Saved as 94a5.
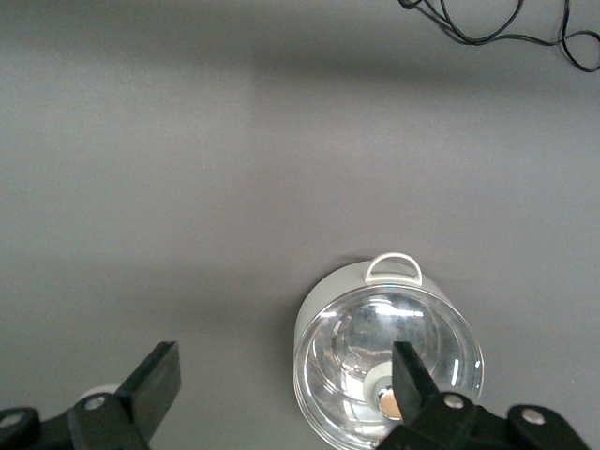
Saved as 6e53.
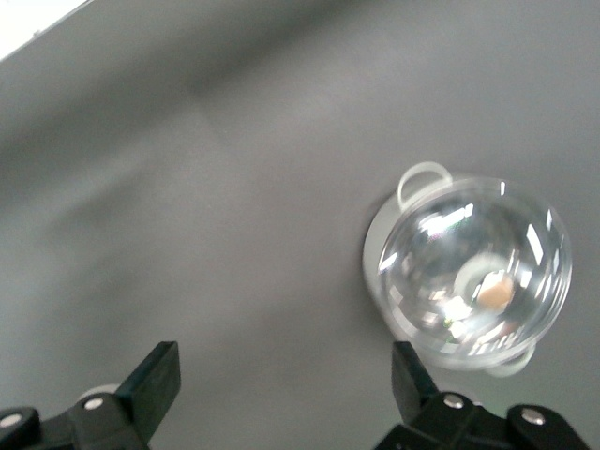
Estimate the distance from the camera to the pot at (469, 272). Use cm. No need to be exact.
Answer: 41 centimetres
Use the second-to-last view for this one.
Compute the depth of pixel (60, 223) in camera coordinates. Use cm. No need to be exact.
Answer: 57 centimetres
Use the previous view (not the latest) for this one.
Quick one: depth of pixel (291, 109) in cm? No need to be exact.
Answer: 54 centimetres
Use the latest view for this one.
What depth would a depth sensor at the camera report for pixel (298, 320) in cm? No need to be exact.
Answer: 60 centimetres
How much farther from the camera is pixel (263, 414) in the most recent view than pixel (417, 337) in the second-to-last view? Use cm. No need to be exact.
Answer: 8 centimetres
